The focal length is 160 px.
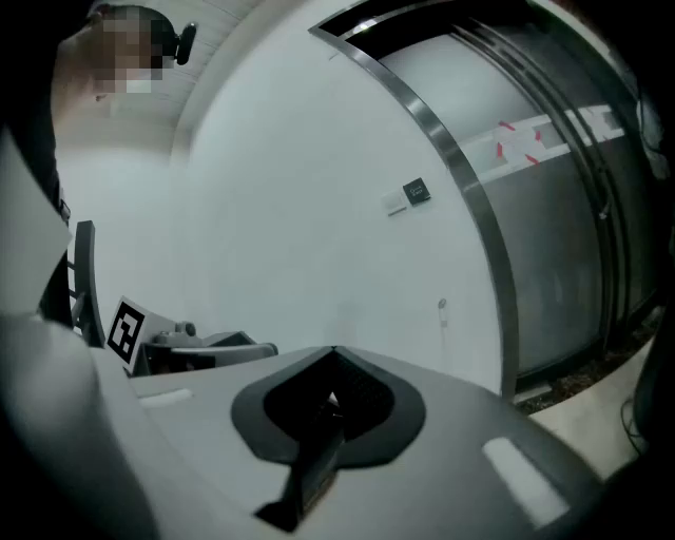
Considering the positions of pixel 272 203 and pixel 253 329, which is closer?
pixel 272 203

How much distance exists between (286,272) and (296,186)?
0.509m

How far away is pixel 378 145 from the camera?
1.905 ft

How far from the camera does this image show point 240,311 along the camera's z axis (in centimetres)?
135.0

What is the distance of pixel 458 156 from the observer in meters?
0.420

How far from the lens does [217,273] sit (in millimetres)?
1476

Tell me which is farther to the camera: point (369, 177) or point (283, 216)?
point (283, 216)

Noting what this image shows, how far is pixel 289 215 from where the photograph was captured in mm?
863

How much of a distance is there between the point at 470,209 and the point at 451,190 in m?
0.103

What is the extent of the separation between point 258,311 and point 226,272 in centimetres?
57.1

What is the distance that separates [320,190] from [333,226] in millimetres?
201

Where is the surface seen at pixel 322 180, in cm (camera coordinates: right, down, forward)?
(-8.1, -43.8, 73.4)

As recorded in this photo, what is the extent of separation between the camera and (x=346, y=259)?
751mm

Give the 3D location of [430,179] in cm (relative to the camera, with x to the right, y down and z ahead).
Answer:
(35.7, -34.3, 51.8)

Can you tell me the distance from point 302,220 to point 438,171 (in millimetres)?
677

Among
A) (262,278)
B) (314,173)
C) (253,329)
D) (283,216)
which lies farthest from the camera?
(253,329)

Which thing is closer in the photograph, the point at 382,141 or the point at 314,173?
the point at 382,141

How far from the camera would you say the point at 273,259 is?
3.241 ft

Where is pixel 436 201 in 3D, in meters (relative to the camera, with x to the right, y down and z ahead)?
(0.373, -0.255, 0.527)

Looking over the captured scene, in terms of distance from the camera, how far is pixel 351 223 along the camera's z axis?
0.704m

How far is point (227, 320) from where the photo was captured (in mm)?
1581

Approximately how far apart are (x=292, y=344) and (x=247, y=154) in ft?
4.809

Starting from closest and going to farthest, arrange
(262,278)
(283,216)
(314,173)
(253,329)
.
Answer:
(314,173) < (283,216) < (262,278) < (253,329)
